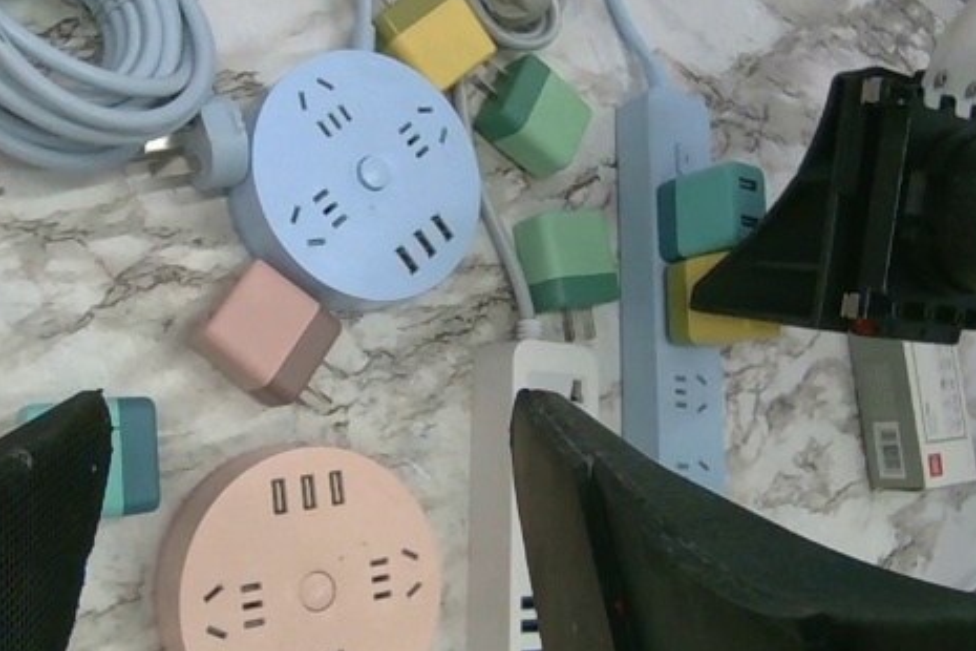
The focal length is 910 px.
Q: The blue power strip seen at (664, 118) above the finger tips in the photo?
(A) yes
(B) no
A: (A) yes
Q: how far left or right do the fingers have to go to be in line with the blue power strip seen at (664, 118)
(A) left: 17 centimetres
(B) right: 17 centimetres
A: (B) right: 17 centimetres
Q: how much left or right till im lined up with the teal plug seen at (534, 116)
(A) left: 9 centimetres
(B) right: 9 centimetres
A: (B) right: 9 centimetres
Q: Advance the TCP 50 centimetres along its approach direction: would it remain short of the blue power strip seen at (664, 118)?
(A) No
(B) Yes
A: (A) No
